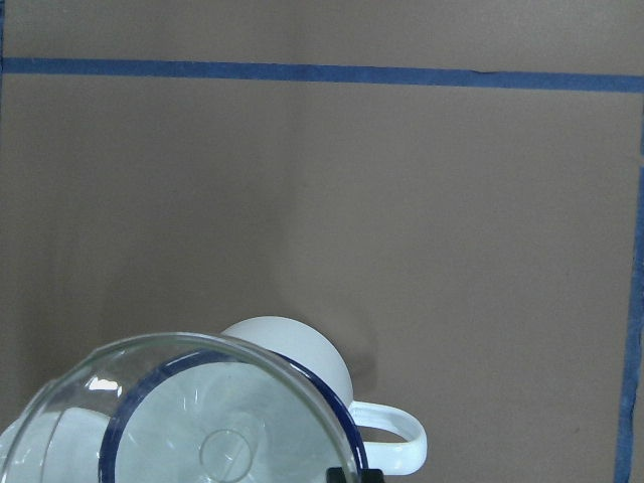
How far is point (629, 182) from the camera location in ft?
0.885

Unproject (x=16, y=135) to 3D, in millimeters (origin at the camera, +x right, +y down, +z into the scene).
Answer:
(-192, -68, 292)

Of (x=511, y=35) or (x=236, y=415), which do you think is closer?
(x=236, y=415)

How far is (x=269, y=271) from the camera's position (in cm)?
28.5

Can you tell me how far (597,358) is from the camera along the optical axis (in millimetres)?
274

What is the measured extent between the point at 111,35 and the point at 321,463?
270mm

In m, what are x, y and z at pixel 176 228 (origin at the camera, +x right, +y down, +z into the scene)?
(-0.090, -0.009, 0.288)

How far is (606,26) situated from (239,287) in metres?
0.263

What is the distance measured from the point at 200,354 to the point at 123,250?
123mm

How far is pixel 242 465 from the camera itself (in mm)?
195

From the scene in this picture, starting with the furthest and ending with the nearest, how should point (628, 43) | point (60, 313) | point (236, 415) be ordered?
point (60, 313), point (628, 43), point (236, 415)

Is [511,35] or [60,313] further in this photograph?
[60,313]

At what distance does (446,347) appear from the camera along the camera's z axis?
280 millimetres

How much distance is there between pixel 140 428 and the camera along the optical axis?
20.1 centimetres

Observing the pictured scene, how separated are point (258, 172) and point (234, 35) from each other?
0.273 ft

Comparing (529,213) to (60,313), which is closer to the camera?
(529,213)

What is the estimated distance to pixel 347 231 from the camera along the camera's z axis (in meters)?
0.281

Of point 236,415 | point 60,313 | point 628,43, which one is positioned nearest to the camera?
point 236,415

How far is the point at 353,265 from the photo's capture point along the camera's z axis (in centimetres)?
28.2

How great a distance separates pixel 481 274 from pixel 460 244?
0.022m

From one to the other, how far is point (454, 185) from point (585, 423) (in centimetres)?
16.0

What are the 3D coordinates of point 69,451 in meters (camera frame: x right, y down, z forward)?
(-0.109, 0.090, 0.202)

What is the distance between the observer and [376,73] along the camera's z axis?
0.277 meters
